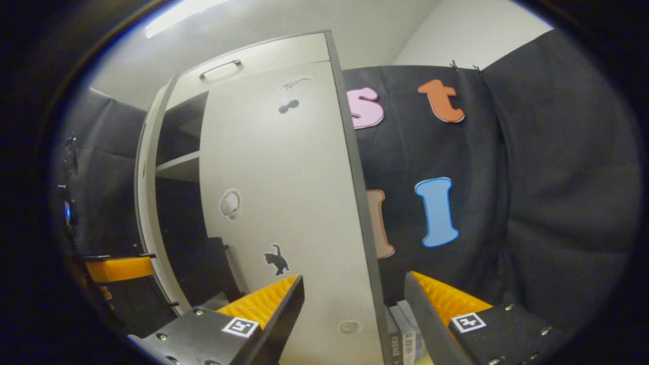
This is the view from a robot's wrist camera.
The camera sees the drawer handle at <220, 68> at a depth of 14 in.
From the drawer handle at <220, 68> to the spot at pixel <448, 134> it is 34 in.
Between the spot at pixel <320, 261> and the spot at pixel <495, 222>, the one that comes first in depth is the spot at pixel <320, 261>.
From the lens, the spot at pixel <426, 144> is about 28 in away.
